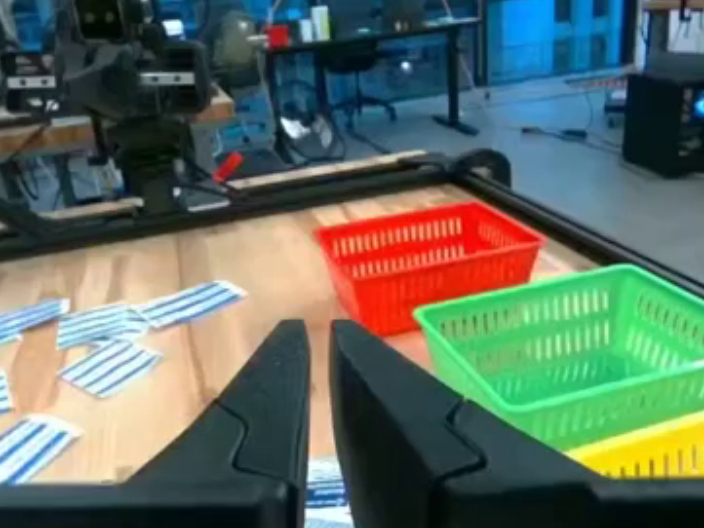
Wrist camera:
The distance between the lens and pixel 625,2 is fifteen feet.
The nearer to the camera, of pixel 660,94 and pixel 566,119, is pixel 660,94.
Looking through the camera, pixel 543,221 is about two feet away.
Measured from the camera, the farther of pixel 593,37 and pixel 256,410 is pixel 593,37.
